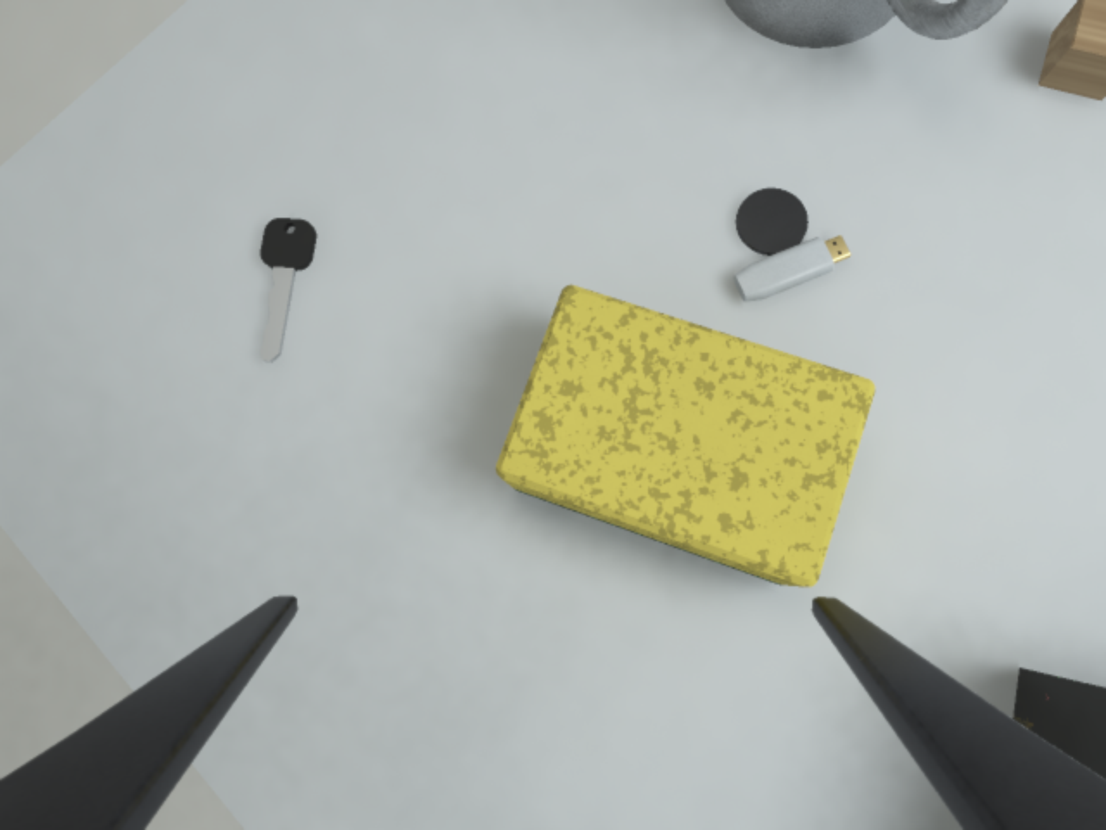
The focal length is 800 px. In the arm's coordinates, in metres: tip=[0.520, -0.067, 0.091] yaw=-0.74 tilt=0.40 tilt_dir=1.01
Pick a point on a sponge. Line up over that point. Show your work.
Sponge: at (688, 436)
Spot straight below the gripper: (578, 591)
Offset right in the picture ≈ 0.032 m
Offset up in the picture ≈ 0.043 m
Picture right, in the arm's axes = (cos(yaw), sin(yaw)) = (cos(-0.74), sin(-0.74)) = (0.738, -0.674)
Picture up, in the arm's axes = (-sin(yaw), cos(yaw)) = (0.674, 0.738)
Move = offset right × picture right + offset up × picture up = 0.032 × (0.738, -0.674) + 0.043 × (0.674, 0.738) = (0.053, 0.010) m
New position = tip + move = (0.520, -0.067) + (0.053, 0.010) = (0.573, -0.057) m
Length of the move = √(0.053² + 0.010²) = 0.054 m
Lined up to begin with (within 0.02 m)? 0.054 ≥ 0.02, so no
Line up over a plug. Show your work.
Plug: at (790, 268)
Spot straight below the gripper: (578, 591)
Offset right in the picture ≈ 0.070 m
Offset up in the picture ≈ 0.103 m
Picture right, in the arm's axes = (cos(yaw), sin(yaw)) = (cos(-0.74), sin(-0.74)) = (0.738, -0.674)
Picture up, in the arm's axes = (-sin(yaw), cos(yaw)) = (0.674, 0.738)
Move = offset right × picture right + offset up × picture up = 0.070 × (0.738, -0.674) + 0.103 × (0.674, 0.738) = (0.121, 0.029) m
New position = tip + move = (0.520, -0.067) + (0.121, 0.029) = (0.641, -0.038) m
Length of the move = √(0.121² + 0.029²) = 0.124 m
Lined up to begin with (within 0.02 m)? 0.124 ≥ 0.02, so no
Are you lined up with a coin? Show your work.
Coin: at (771, 220)
Spot straight below the gripper: (578, 591)
Offset right in the picture ≈ 0.066 m
Offset up in the picture ≈ 0.122 m
Picture right, in the arm's axes = (cos(yaw), sin(yaw)) = (cos(-0.74), sin(-0.74)) = (0.738, -0.674)
Picture up, in the arm's axes = (-sin(yaw), cos(yaw)) = (0.674, 0.738)
Move = offset right × picture right + offset up × picture up = 0.066 × (0.738, -0.674) + 0.122 × (0.674, 0.738) = (0.131, 0.046) m
New position = tip + move = (0.520, -0.067) + (0.131, 0.046) = (0.651, -0.021) m
Length of the move = √(0.131² + 0.046²) = 0.139 m
Lined up (within 0.02 m)? 0.139 ≥ 0.02, so no
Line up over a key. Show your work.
Key: at (284, 265)
Spot straight below the gripper: (578, 591)
Offset right in the picture ≈ -0.102 m
Offset up in the picture ≈ 0.110 m
Picture right, in the arm's axes = (cos(yaw), sin(yaw)) = (cos(-0.74), sin(-0.74)) = (0.738, -0.674)
Picture up, in the arm's axes = (-sin(yaw), cos(yaw)) = (0.674, 0.738)
Move = offset right × picture right + offset up × picture up = -0.102 × (0.738, -0.674) + 0.110 × (0.674, 0.738) = (-0.001, 0.150) m
New position = tip + move = (0.520, -0.067) + (-0.001, 0.150) = (0.519, 0.083) m
Length of the move = √((-0.001)² + 0.150²) = 0.150 m
Lined up to begin with (within 0.02 m)? 0.150 ≥ 0.02, so no
